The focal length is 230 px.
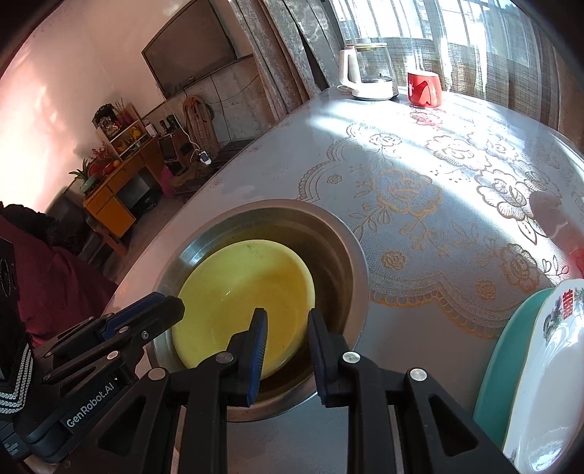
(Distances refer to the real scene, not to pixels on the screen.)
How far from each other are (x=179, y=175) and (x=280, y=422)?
1.94 metres

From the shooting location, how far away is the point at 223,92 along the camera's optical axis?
123.7cm

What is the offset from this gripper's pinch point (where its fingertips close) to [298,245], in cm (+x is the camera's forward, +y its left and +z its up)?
(5.9, -0.8, 4.5)

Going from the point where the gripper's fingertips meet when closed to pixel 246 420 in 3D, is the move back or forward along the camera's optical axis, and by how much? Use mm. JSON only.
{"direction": "back", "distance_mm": 37}

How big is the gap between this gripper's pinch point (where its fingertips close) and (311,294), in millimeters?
21

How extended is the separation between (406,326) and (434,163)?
23.6 centimetres

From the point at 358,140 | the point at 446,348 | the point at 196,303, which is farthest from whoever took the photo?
the point at 358,140

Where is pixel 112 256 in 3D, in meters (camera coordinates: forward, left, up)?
(2.072, 2.060, -0.020)

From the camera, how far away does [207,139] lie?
1591 millimetres

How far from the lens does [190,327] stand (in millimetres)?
167

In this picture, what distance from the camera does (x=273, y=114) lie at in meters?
1.20

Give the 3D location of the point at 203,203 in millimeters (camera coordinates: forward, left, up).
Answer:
(352, 140, 87)

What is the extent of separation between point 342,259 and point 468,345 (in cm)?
12.1

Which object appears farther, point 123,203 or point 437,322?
point 123,203

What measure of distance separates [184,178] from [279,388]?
179.3 centimetres

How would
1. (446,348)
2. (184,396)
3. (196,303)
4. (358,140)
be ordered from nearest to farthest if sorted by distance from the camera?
(184,396), (446,348), (196,303), (358,140)

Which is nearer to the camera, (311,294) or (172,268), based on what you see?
(311,294)

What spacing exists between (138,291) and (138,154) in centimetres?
251.6

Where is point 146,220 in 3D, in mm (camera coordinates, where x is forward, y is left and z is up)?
(2215, 1622, 395)

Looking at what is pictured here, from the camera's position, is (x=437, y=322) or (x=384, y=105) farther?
(x=384, y=105)

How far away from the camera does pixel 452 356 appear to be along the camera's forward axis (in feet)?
0.39

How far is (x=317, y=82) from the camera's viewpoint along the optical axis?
785mm

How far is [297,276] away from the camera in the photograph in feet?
0.53

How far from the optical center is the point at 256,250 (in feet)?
0.61

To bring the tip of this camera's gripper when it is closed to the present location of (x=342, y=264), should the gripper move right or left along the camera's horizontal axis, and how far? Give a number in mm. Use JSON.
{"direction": "right", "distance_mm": 36}

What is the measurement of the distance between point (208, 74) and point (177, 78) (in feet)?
1.21

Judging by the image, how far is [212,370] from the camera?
0.07m
